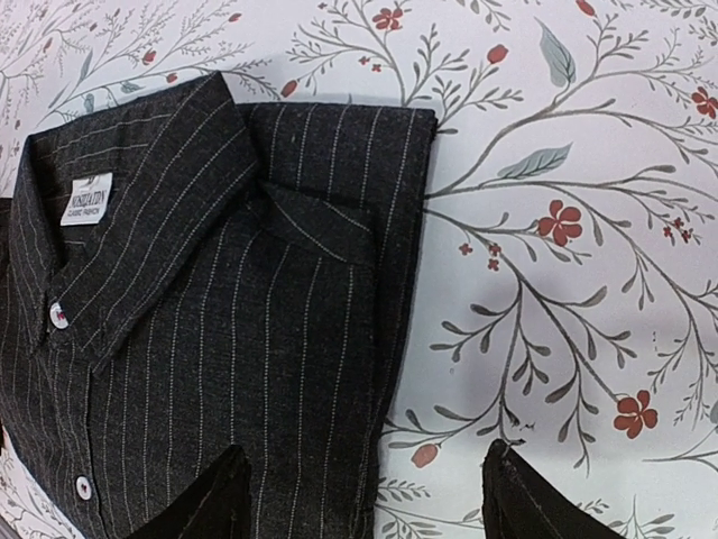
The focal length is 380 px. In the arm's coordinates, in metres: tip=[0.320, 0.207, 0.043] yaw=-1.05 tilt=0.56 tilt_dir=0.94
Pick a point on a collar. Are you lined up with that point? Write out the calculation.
Collar: at (181, 143)
Where the gripper would land: (388, 423)
Offset right in the picture ≈ -0.060 m
Offset up in the picture ≈ 0.095 m
Picture right, in the arm's axes = (cos(yaw), sin(yaw)) = (cos(-1.05), sin(-1.05)) = (0.498, -0.867)
Picture up, in the arm's axes = (-sin(yaw), cos(yaw)) = (0.867, 0.498)
Move = offset right * picture right + offset up * picture up = -0.060 * (0.498, -0.867) + 0.095 * (0.867, 0.498) = (0.052, 0.099) m
New position = tip + move = (0.320, 0.207) + (0.052, 0.099) = (0.372, 0.306) m
Distance to move = sqrt(0.052^2 + 0.099^2) = 0.112 m
Lined up (within 0.02 m)? 0.112 >= 0.02, so no
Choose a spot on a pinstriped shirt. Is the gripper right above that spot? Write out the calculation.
Pinstriped shirt: at (232, 300)
Where the gripper would land: (388, 423)
Offset right in the picture ≈ -0.041 m
Offset up in the picture ≈ 0.044 m
Picture right, in the arm's axes = (cos(yaw), sin(yaw)) = (cos(-1.05), sin(-1.05)) = (0.498, -0.867)
Picture up, in the arm's axes = (-sin(yaw), cos(yaw)) = (0.867, 0.498)
Move = offset right * picture right + offset up * picture up = -0.041 * (0.498, -0.867) + 0.044 * (0.867, 0.498) = (0.018, 0.057) m
New position = tip + move = (0.320, 0.207) + (0.018, 0.057) = (0.338, 0.264) m
Distance to move = sqrt(0.018^2 + 0.057^2) = 0.060 m
Lined up (within 0.02 m)? 0.060 >= 0.02, so no
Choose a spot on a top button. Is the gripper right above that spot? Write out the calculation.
Top button: at (58, 319)
Where the gripper would land: (388, 423)
Offset right in the picture ≈ -0.133 m
Offset up in the picture ≈ 0.035 m
Picture right, in the arm's axes = (cos(yaw), sin(yaw)) = (cos(-1.05), sin(-1.05)) = (0.498, -0.867)
Picture up, in the arm's axes = (-sin(yaw), cos(yaw)) = (0.867, 0.498)
Move = offset right * picture right + offset up * picture up = -0.133 * (0.498, -0.867) + 0.035 * (0.867, 0.498) = (-0.036, 0.133) m
New position = tip + move = (0.320, 0.207) + (-0.036, 0.133) = (0.284, 0.340) m
Distance to move = sqrt((-0.036)^2 + 0.133^2) = 0.138 m
Lined up (within 0.02 m)? 0.138 >= 0.02, so no
